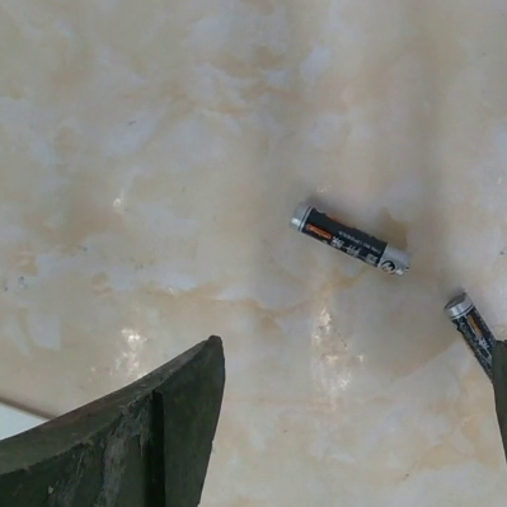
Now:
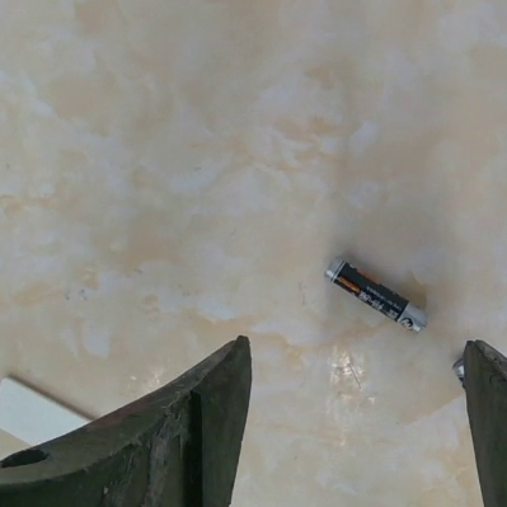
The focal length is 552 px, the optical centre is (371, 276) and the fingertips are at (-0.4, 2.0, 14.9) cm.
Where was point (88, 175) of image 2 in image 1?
[7, 146]
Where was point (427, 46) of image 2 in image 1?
out of view
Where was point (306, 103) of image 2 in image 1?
[245, 32]
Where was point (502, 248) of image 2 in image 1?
[484, 171]
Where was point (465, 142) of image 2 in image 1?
[430, 56]
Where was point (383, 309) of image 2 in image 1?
[360, 254]
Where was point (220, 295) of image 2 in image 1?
[177, 263]
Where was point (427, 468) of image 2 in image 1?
[429, 423]
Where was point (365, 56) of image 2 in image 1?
out of view
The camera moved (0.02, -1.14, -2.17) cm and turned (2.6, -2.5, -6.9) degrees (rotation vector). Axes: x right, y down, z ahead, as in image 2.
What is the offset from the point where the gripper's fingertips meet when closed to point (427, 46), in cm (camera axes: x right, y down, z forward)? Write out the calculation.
Match in image 1: out of view, so can't triangulate
Estimated depth ≈ 20.2 cm
Right of the camera = (x - centre x) · depth / focal length = (427 - 371) · 20.2 / 552 = 2.0 cm
Down from the camera = (y - centre y) · depth / focal length = (46 - 276) · 20.2 / 552 = -8.4 cm
From the fingertips = (right, down, depth) - fingertips = (2.0, -8.4, 20.2) - (-0.4, 2.0, 14.9) = (2.4, -10.4, 5.3) cm
Between the fingers? no
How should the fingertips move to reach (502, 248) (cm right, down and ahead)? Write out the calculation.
Match in image 1: (484, 171)
Lens distortion: small
Corrected for the turn = (484, 171) rotated by (-2.6, 2.5, 6.9) degrees = (519, 212)
Shift in y = 212 - 248 = -36 px
Pixels from centre = 212 - 276 = -64 px
Depth = (focal length · move down - pixels from centre · move ahead) / shift = (552 · (-1.14) - (-64) · (-2.17)) / (-36) = (-629.28 - 138.88) / (-36) = -768.16 / (-36) = 21.3 cm
Right of the camera = (x - centre x) · depth / focal length = (502 - 371) · 21.3 / 552 = 5.1 cm
Down from the camera = (y - centre y) · depth / focal length = (248 - 276) · 21.3 / 552 = -1.1 cm
From the fingertips = (right, down, depth) - fingertips = (5.1, -1.1, 21.3) - (-0.4, 2.0, 14.9) = (5.5, -3.1, 6.4) cm
Between the fingers? no
